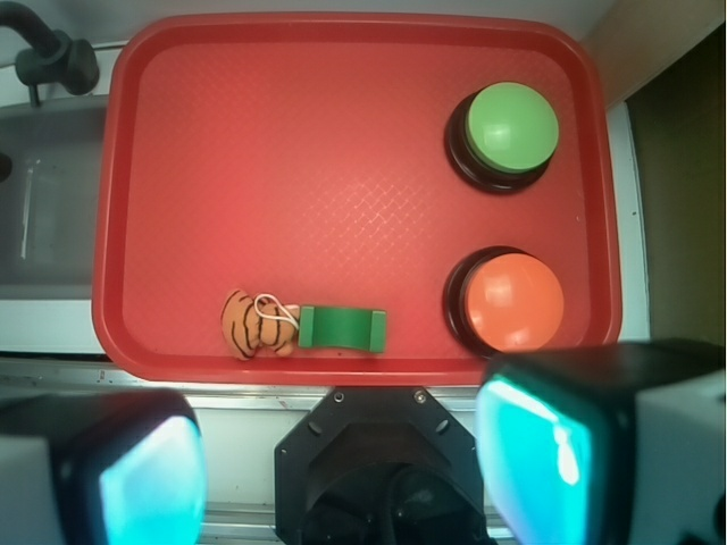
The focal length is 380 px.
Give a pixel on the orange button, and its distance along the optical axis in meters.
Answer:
(514,301), 0.260 meters

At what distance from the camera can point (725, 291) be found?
0.777ft

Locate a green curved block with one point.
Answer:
(341, 329)

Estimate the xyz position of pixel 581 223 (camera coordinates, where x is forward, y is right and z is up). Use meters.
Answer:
(0.301, 0.195, 0.045)

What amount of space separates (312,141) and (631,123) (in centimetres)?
28.3

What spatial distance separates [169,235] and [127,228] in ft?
0.118

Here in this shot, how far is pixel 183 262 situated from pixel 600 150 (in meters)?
0.347

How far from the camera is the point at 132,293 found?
0.293m

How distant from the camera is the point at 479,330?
261 mm

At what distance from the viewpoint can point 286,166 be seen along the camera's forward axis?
0.994ft

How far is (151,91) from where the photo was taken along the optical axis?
30.6cm

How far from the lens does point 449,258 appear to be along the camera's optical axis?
29.7 cm

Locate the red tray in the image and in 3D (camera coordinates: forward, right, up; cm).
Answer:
(285, 148), at (30.4, -4.9, 10.6)

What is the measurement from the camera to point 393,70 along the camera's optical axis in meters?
0.309

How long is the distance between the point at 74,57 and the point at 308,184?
0.722 ft

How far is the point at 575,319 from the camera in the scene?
295 mm

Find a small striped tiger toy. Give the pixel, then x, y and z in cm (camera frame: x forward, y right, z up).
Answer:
(252, 323), at (27.3, -6.7, -3.3)

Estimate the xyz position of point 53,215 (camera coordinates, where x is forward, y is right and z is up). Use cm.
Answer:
(30.0, -24.6, 5.3)
